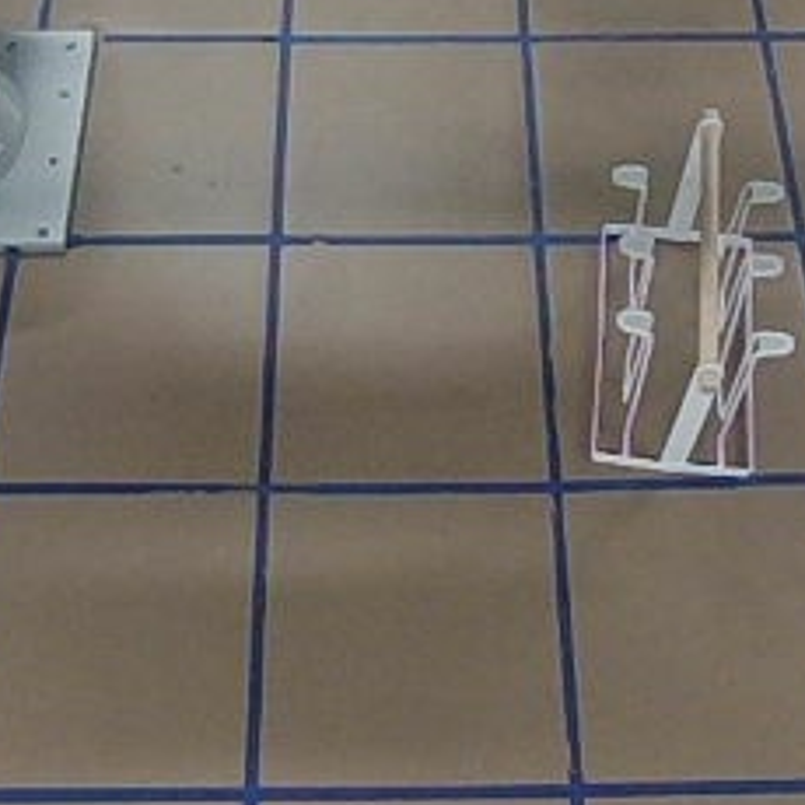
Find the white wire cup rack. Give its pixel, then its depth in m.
(677, 358), 1.118 m
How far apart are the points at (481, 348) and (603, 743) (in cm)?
34.2
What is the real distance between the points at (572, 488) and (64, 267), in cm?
49.4
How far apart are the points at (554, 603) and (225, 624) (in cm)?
25.7
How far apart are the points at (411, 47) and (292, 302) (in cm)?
31.4
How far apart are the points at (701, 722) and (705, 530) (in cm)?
15.1
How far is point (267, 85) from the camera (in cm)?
126.8
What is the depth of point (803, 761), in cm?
95.0
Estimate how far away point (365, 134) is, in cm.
124.0
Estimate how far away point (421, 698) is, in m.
0.978
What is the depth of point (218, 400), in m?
1.101
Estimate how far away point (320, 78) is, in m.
1.271
